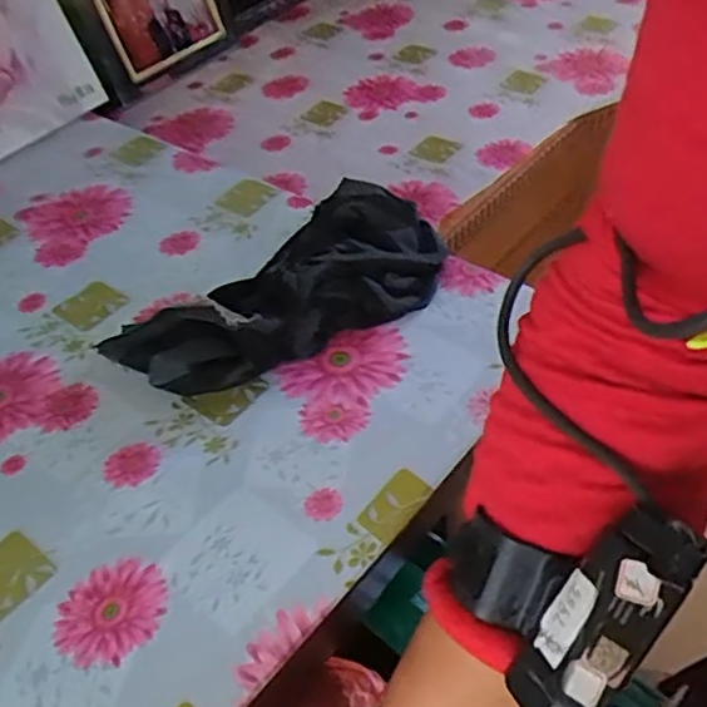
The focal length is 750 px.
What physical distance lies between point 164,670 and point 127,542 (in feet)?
0.232

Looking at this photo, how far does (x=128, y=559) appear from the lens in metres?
0.367

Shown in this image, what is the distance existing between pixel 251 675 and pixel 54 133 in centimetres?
54.1

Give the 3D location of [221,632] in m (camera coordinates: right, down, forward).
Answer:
(-0.060, 0.126, 0.338)

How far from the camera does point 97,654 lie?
0.335m

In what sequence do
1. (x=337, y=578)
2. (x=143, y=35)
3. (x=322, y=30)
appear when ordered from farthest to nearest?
(x=322, y=30) > (x=143, y=35) > (x=337, y=578)

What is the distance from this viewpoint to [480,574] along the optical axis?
11.51 inches

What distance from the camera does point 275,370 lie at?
0.443 meters

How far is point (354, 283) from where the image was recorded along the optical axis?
0.456 meters

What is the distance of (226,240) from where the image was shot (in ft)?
1.807

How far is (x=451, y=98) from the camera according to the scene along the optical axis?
76.4 centimetres

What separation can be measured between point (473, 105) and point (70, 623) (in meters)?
0.602

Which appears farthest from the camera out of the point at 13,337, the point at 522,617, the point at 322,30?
the point at 322,30

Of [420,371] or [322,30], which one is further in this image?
[322,30]

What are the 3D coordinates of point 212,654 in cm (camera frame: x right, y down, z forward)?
(-6.2, 13.3, 33.1)

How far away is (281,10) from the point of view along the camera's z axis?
943 mm

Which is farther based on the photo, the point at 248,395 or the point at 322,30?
the point at 322,30

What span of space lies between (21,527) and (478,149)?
0.489 m

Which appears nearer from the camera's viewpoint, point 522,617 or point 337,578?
point 522,617

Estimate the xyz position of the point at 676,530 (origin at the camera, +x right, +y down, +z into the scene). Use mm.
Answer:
(106, 58, 246)

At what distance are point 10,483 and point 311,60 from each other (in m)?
0.603

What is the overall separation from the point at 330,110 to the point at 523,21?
302 millimetres

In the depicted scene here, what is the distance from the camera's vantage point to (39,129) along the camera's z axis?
67.4 centimetres
